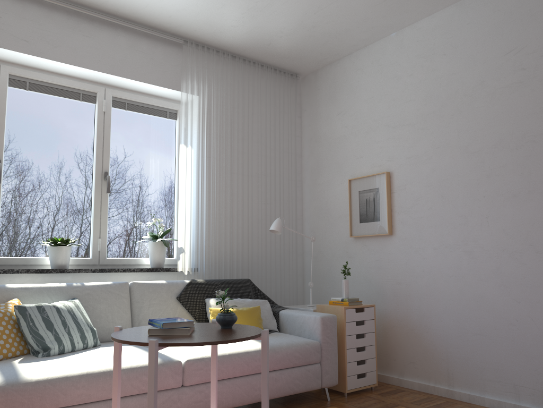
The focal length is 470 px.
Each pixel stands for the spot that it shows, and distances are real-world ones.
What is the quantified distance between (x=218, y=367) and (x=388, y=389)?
1559 mm

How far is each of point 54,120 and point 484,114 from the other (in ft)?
10.5

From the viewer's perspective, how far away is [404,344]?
3.71 m

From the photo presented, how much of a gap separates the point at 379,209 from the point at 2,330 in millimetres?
2823

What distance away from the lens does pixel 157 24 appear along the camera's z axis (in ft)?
12.6

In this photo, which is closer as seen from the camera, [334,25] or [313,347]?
[313,347]

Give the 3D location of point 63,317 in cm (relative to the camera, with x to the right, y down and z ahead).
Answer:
(-120, 61, 271)

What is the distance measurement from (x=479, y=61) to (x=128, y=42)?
8.86 ft

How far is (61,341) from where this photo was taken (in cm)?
260

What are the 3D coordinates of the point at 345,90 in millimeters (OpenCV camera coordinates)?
(695, -1141, 4419)

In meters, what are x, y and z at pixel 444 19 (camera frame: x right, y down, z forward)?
(1.33, -1.48, 3.63)

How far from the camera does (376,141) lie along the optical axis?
161 inches

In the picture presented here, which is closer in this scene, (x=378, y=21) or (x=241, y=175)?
(x=378, y=21)

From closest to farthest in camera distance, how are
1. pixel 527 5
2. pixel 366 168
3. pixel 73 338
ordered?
pixel 73 338
pixel 527 5
pixel 366 168

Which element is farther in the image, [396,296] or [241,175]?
[241,175]

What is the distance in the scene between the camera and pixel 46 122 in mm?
3611

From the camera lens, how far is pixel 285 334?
3.39 m

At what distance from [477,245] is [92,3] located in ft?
10.9

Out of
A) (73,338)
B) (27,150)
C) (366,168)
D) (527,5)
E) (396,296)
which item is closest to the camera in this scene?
(73,338)

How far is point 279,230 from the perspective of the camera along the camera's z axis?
153 inches

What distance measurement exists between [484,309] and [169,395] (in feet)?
7.05

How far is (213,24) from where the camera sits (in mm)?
3848

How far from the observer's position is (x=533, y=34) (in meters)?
3.08
